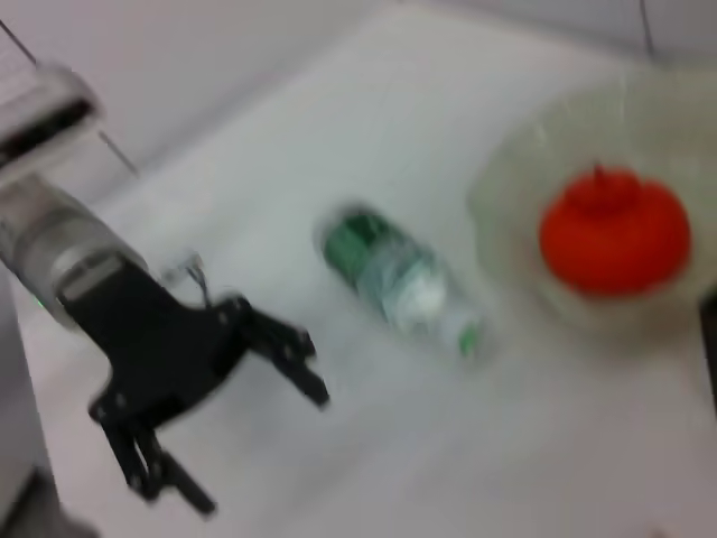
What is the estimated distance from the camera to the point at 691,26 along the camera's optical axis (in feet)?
1.66

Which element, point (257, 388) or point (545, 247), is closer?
point (545, 247)

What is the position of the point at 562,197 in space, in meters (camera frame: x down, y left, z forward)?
(-0.044, -0.120, 0.416)

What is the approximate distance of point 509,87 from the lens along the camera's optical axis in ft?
2.07

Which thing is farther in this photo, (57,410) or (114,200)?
(114,200)

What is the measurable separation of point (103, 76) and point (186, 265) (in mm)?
268

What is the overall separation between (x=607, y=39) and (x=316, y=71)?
36.1cm

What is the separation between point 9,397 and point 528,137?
77.7 centimetres

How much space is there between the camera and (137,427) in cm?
33.2

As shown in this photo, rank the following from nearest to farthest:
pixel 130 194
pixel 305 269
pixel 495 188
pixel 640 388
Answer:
pixel 640 388
pixel 495 188
pixel 305 269
pixel 130 194

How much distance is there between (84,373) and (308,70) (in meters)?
0.45

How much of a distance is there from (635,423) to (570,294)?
0.09 metres

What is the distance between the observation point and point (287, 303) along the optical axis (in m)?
0.56

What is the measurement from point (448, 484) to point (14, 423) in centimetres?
76.7

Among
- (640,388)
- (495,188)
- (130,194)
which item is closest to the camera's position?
(640,388)

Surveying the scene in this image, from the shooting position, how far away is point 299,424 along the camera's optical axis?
471 mm

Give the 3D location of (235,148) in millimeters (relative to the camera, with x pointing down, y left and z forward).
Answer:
(-141, 151, 786)

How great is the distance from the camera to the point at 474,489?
0.38 meters

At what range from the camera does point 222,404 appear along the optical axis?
51.7 centimetres

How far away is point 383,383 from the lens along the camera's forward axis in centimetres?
46.2

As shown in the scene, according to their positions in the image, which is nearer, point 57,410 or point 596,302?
point 596,302

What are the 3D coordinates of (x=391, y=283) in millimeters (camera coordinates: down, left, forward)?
(8, -17, 446)

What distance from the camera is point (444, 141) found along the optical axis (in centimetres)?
61.9
